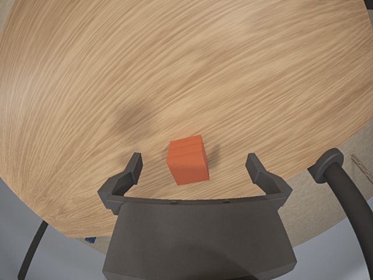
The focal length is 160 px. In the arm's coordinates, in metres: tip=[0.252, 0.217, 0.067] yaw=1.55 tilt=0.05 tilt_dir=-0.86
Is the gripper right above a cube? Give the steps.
Cube: at (187, 160)
Going straight down, the gripper lands at: (194, 125)
Offset right in the picture ~ -0.008 m
Offset up in the picture ~ -0.024 m
Picture right, in the arm's axes = (cos(yaw), sin(yaw)) = (cos(1.55), sin(1.55)) = (0.021, 1.000)
Picture up, in the arm's axes = (-sin(yaw), cos(yaw)) = (-1.000, 0.021)
Move = offset right * picture right + offset up * picture up = -0.008 * (0.021, 1.000) + (-0.024) * (-1.000, 0.021) = (0.024, -0.009) m
New position = tip + move = (0.252, 0.217) + (0.024, -0.009) = (0.276, 0.208) m
Length of the move = sqrt(0.024**2 + (-0.009)**2) = 0.026 m
Lined up (within 0.02 m)? 0.026 >= 0.02, so no
